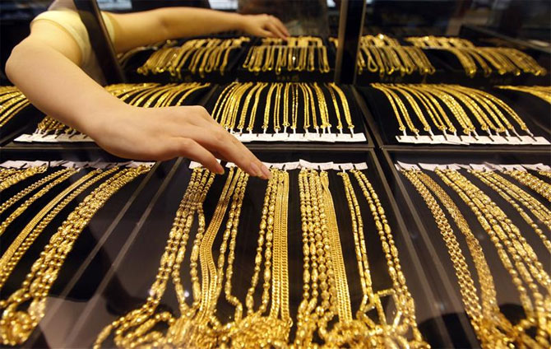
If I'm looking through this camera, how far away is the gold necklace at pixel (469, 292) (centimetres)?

25.9cm

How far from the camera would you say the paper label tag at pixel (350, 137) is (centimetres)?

38.9cm

